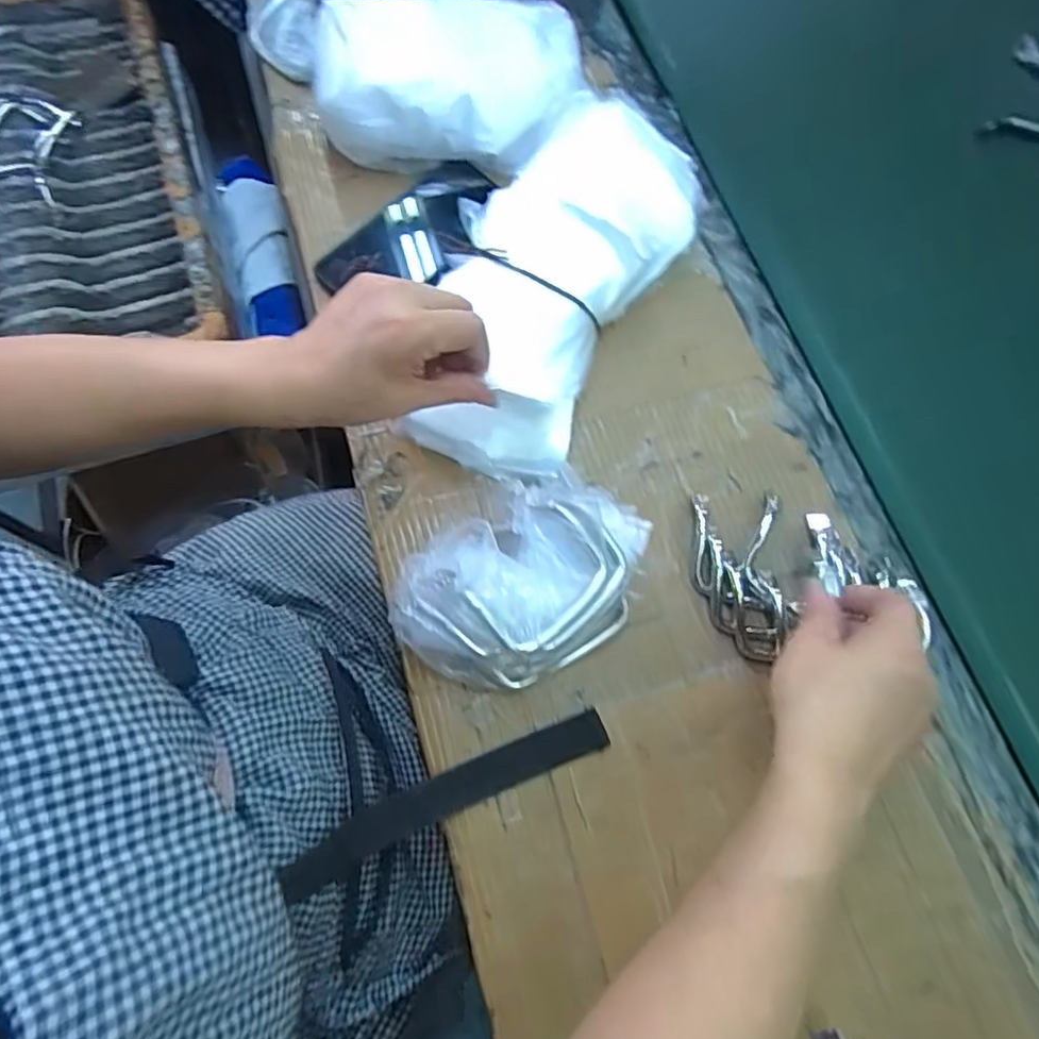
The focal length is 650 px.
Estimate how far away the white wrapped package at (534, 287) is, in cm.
49.1
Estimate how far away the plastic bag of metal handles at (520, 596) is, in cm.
40.8
